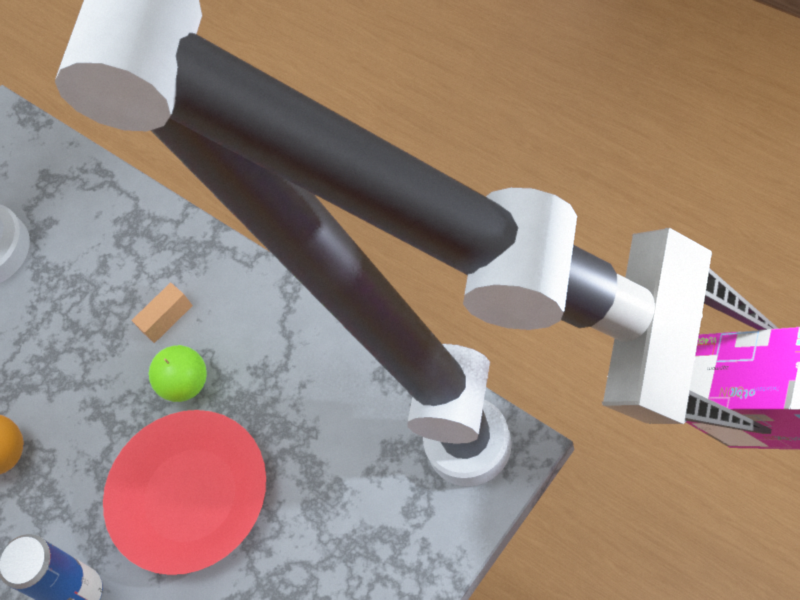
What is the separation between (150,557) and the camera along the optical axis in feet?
4.084

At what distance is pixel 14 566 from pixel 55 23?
2.023m

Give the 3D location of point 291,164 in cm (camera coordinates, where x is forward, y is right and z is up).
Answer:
(72.8, -6.6, 8.3)

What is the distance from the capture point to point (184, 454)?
4.281ft

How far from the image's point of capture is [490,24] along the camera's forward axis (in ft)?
8.632

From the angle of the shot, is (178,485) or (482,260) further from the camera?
(178,485)

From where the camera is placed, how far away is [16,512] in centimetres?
131.6

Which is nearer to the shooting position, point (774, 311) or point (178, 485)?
point (178, 485)

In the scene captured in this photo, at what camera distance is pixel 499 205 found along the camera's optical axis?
0.791 metres

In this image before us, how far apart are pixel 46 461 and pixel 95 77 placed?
76.5 cm

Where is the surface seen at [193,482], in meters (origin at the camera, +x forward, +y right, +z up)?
(1.288, -0.223, -0.197)

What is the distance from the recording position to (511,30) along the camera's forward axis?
8.572 ft

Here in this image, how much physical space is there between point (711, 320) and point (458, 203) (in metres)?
1.558

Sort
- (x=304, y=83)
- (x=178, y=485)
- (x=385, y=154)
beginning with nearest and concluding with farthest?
(x=385, y=154) < (x=178, y=485) < (x=304, y=83)

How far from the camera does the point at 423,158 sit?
98.61 inches

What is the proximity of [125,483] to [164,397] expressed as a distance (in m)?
0.101

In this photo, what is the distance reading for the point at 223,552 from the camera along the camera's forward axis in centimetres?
122.8
